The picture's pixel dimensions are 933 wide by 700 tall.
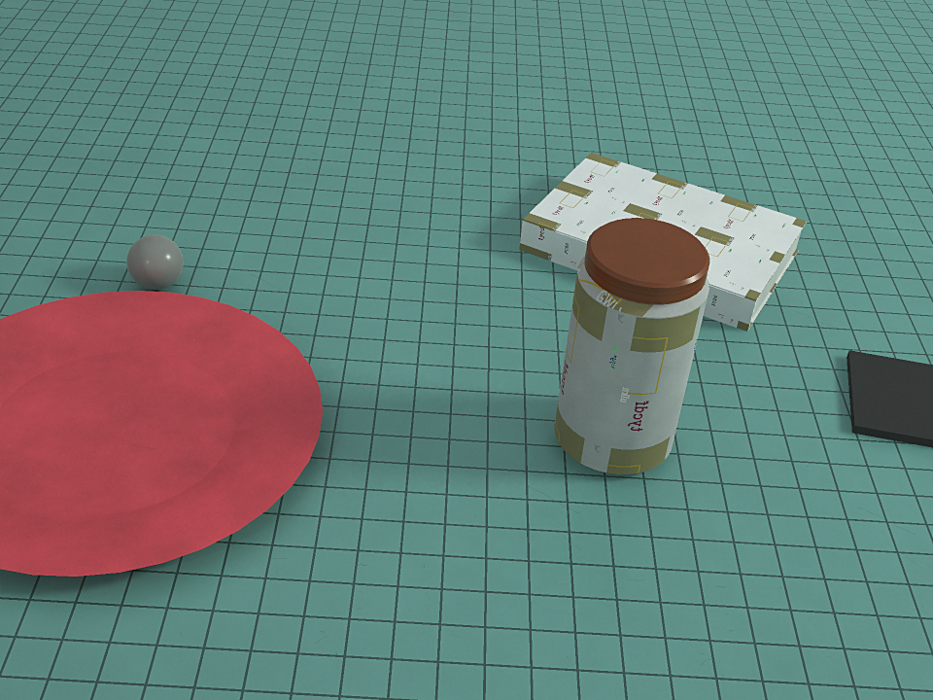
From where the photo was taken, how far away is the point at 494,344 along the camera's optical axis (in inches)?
32.83

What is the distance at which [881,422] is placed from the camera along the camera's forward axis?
2.574 feet

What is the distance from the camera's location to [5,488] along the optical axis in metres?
0.690

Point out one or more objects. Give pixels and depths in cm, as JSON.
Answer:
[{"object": "book", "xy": [715, 219], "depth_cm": 93.2}, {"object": "ball", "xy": [155, 262], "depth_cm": 83.2}]

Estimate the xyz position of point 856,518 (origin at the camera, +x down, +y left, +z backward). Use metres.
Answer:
(0.103, -0.239, -0.722)

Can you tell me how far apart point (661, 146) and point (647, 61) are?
0.181m

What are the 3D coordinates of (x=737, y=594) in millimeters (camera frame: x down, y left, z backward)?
(139, -153, -669)

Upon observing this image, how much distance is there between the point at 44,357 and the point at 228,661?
279 mm

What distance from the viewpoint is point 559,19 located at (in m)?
1.293

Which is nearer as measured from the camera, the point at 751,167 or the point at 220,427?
the point at 220,427

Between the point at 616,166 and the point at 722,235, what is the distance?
0.122 meters

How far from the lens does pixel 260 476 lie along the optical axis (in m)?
0.700

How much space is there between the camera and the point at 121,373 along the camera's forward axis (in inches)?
30.59

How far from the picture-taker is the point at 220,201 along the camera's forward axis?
0.958 meters

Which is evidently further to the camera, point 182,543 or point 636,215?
point 636,215

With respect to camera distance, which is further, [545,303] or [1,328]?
[545,303]

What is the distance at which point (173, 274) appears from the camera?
0.842 metres

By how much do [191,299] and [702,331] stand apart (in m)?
0.367
